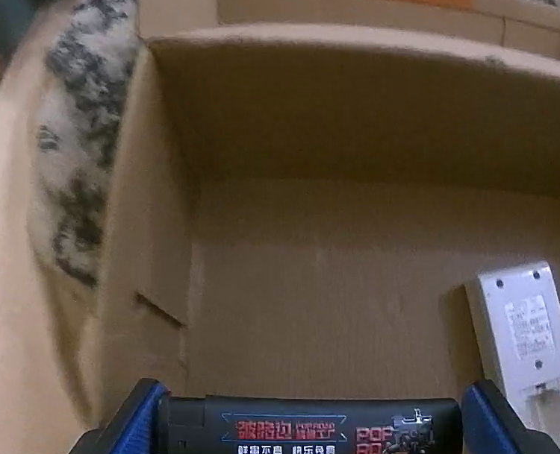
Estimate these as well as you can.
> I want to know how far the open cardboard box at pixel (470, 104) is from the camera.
approx. 0.17 m
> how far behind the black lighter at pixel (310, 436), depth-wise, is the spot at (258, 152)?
approx. 0.12 m
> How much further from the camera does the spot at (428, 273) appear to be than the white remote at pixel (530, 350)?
approx. 0.04 m
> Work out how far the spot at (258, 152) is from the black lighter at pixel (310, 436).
approx. 0.15 m
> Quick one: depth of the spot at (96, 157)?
approx. 0.22 m
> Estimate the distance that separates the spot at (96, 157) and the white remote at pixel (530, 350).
approx. 0.23 m
